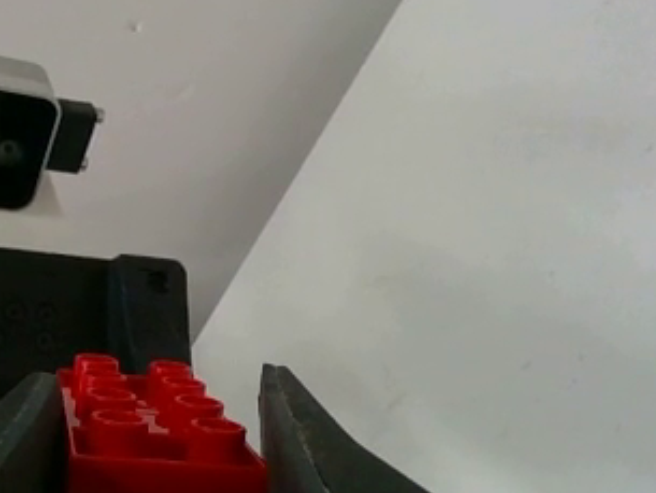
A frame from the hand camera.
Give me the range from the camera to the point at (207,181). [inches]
Approximately 29.7 in.

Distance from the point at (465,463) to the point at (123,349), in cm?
Roughly 20.8 cm.

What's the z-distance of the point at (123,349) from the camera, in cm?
Looks like 23.5 cm.

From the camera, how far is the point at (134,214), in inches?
Maybe 29.0 in.

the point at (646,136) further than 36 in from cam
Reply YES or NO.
NO

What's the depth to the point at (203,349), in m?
Looks like 0.690 m.

